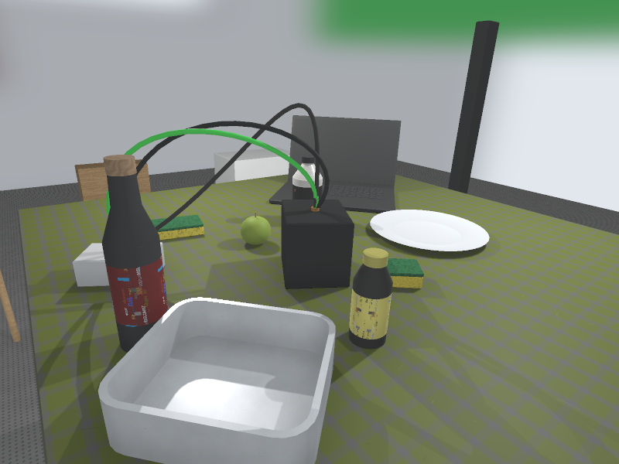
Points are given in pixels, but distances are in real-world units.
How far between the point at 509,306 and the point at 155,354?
50.4 centimetres

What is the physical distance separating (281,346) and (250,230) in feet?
1.026

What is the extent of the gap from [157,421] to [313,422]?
0.128 metres

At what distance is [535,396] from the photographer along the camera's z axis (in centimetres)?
42.1

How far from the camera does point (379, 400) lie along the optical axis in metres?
0.408

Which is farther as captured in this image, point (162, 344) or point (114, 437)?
point (162, 344)

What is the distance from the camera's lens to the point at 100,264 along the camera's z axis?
1.942 feet

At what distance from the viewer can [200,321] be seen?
0.487m

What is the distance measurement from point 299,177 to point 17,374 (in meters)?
1.575

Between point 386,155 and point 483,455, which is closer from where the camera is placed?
point 483,455

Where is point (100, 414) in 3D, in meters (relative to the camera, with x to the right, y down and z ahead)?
(-0.206, 0.180, 0.379)

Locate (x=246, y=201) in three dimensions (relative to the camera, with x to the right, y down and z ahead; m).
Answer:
(-0.171, -0.083, 1.045)

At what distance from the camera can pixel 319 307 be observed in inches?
22.48

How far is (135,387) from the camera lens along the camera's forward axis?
0.390m

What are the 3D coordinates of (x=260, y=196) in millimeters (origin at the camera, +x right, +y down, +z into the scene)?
(-139, -100, 1090)

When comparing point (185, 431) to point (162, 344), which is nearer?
point (185, 431)

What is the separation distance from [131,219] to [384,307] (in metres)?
0.305

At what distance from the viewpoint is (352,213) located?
98.3 centimetres

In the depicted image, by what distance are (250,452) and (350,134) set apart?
100.9 cm

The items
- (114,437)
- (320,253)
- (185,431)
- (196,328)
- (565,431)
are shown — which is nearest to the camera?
(185,431)

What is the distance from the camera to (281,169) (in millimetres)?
2062

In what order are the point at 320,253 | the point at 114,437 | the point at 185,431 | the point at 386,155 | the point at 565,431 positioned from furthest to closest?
the point at 386,155
the point at 320,253
the point at 565,431
the point at 114,437
the point at 185,431

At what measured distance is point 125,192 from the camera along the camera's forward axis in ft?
1.332
